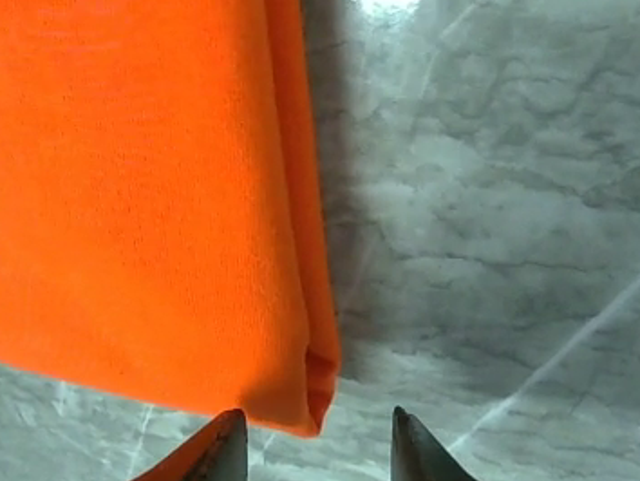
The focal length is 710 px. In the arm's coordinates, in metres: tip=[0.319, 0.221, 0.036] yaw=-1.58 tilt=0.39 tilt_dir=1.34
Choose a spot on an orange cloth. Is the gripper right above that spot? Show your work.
Orange cloth: at (31, 147)
Spot straight below the gripper: (337, 387)
Error right in the image ≈ -0.053 m
Error up in the image ≈ 0.054 m
Image right, in the arm's axes = (cos(yaw), sin(yaw)) = (cos(-1.58), sin(-1.58)) = (-0.009, -1.000)
Image up, in the arm's axes = (-sin(yaw), cos(yaw)) = (1.000, -0.009)
Move = error right × image right + error up × image up = -0.053 × (-0.009, -1.000) + 0.054 × (1.000, -0.009) = (0.054, 0.053) m
Target = tip + move = (0.319, 0.221) + (0.054, 0.053) = (0.373, 0.274) m
Distance to move = √(0.054² + 0.053²) = 0.076 m
Lined up (within 0.02 m)? 0.076 ≥ 0.02, so no
